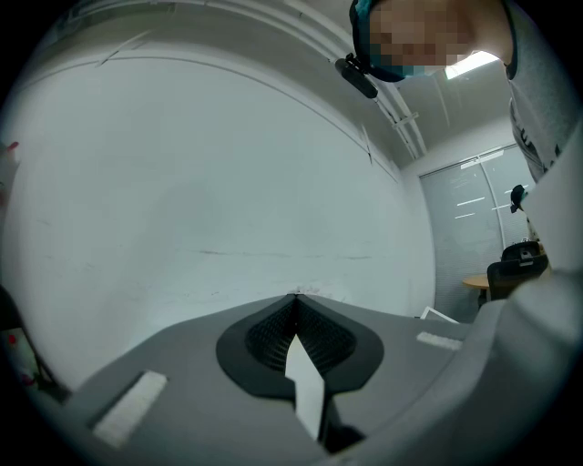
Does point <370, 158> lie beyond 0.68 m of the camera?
Yes.
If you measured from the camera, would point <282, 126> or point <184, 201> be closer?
Point <184, 201>.
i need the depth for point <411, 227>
1.684 m.
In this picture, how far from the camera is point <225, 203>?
0.455 m.
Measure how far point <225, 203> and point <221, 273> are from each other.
0.243 m.
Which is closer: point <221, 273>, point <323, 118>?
Point <221, 273>.
